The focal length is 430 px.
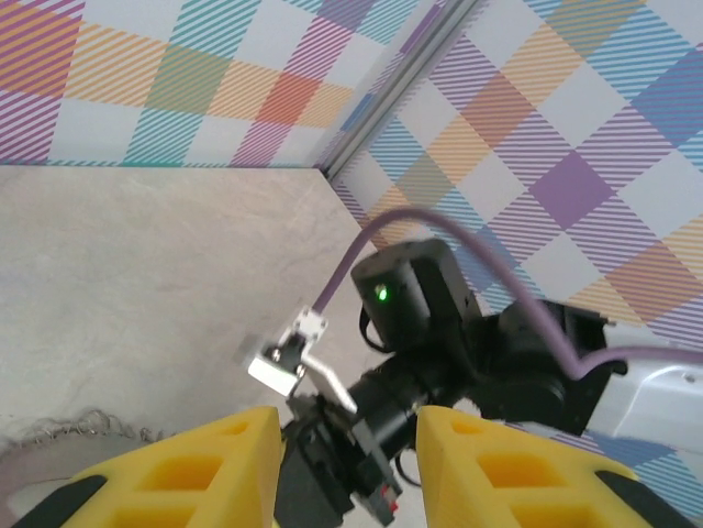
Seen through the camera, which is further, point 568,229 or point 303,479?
point 568,229

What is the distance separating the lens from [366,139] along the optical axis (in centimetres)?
84.2

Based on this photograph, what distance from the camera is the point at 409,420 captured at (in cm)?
28.7

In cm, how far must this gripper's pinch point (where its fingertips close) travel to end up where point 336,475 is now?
20.5

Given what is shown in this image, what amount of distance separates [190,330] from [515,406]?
1.105 ft

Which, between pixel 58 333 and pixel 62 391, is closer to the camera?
pixel 62 391

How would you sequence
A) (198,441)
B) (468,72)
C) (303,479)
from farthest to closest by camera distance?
(468,72), (303,479), (198,441)

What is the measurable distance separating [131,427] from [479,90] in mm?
686

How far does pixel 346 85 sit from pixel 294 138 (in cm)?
12.5

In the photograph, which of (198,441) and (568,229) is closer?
(198,441)

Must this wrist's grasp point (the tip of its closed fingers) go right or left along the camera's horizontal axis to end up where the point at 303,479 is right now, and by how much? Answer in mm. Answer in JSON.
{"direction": "left", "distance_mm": 26}

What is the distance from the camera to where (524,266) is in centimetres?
71.6

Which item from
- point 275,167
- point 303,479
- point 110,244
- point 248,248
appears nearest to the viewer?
point 303,479

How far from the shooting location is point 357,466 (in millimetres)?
252

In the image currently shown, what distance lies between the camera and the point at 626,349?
25.8cm

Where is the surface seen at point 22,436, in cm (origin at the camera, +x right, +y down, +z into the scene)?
(-24.4, 12.9, 32.2)

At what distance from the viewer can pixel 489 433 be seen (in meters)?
0.07

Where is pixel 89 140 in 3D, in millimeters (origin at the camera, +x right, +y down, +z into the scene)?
(-304, -149, 508)

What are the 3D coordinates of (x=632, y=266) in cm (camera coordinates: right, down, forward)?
(42.0, 0.2, 62.5)

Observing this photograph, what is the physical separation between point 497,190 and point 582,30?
255 millimetres

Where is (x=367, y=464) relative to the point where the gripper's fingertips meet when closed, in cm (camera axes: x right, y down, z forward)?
(1.2, 8.2, 15.9)

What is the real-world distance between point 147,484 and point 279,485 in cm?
21.5

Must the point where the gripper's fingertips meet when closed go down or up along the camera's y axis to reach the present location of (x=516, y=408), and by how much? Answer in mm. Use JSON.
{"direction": "down", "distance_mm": 52}

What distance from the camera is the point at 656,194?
0.59 m

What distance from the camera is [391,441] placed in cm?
27.9

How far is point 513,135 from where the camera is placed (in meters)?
0.69

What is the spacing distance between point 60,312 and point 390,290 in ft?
1.02
